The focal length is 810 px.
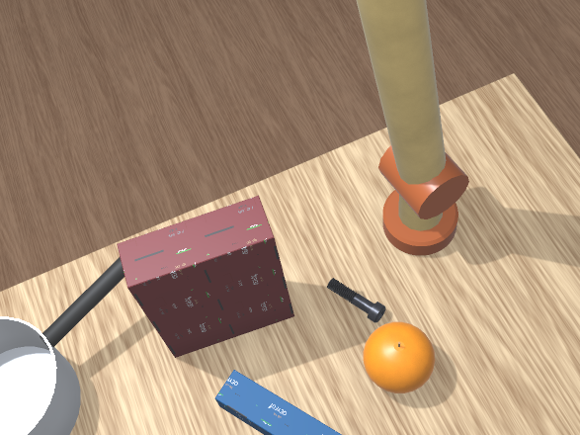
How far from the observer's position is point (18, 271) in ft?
6.729

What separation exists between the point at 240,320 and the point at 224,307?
5.2 centimetres

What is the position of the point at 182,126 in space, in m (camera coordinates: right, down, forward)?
(-0.298, -0.253, 2.221)

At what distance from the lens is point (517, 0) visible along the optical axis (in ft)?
7.575

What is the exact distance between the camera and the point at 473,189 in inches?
43.69

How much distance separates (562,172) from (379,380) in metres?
0.399

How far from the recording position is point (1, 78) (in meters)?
2.379

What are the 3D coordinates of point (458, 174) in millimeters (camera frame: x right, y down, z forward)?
(194, -49, 942)

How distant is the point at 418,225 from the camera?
103.7 centimetres

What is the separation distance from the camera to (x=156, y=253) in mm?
858

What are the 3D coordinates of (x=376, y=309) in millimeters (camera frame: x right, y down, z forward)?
(108, 115, 1013)

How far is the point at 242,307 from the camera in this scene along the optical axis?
3.193 ft

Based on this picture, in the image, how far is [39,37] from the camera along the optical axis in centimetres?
244.5

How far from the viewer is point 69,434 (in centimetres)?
99.9
